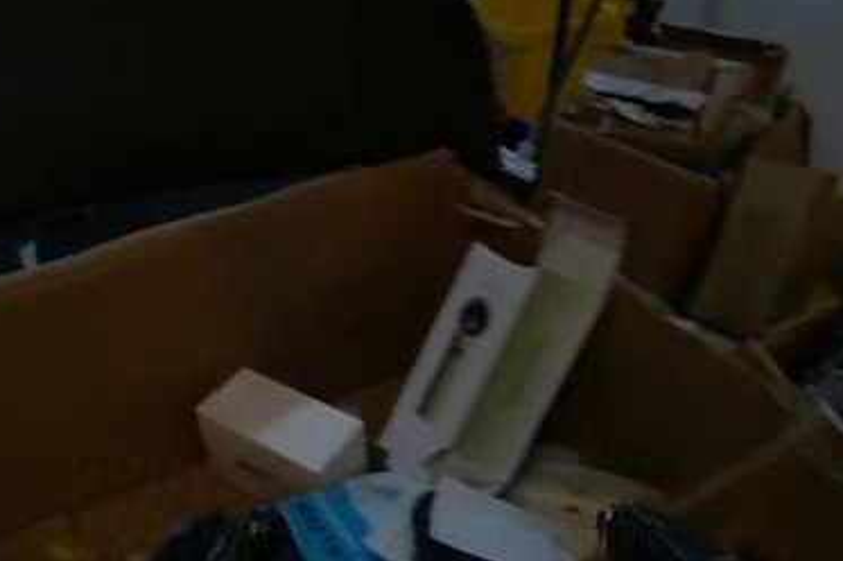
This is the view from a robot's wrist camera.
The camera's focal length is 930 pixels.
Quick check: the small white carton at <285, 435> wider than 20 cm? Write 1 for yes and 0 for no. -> 0
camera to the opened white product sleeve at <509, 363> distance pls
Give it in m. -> Depth: 0.521 m.
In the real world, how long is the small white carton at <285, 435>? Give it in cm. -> I'd guess 10.8 cm.
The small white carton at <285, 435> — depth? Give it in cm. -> It's about 55.2 cm away.
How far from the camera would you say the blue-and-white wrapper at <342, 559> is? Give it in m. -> About 0.502 m.
